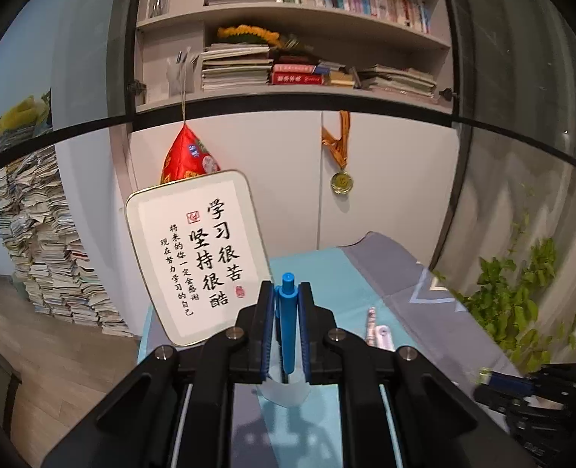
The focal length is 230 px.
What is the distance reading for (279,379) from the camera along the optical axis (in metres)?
0.186

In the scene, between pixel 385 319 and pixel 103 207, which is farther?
pixel 103 207

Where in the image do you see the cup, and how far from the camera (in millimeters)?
(284, 392), 202 millimeters

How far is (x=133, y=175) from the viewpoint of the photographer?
1.699ft

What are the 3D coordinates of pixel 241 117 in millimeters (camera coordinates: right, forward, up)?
(-114, 506, 283)

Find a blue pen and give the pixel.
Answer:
[288, 324]

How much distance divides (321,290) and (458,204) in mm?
753

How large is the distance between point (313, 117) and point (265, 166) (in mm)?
179

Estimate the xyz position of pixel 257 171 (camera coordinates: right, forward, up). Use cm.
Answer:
(-7.9, 58.3, 16.3)

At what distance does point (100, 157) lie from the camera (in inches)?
16.45

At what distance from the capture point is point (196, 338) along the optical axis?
313mm

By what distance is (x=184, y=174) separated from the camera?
440 mm

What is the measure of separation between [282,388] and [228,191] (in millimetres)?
272

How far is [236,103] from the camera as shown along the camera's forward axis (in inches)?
19.84

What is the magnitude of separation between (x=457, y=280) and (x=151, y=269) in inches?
42.72

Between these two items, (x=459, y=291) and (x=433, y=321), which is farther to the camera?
(x=459, y=291)

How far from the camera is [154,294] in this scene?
286 millimetres

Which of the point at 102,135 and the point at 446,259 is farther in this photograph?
the point at 446,259

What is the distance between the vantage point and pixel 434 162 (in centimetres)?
64.6
